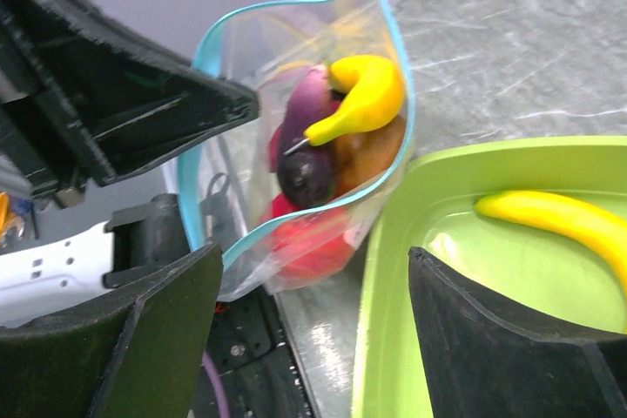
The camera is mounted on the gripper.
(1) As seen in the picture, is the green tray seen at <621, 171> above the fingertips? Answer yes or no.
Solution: Yes.
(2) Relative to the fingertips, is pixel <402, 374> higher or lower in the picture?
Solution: Lower.
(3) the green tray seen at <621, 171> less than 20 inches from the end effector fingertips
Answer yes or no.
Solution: Yes.
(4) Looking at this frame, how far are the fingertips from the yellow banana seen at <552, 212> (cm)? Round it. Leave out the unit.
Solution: 25
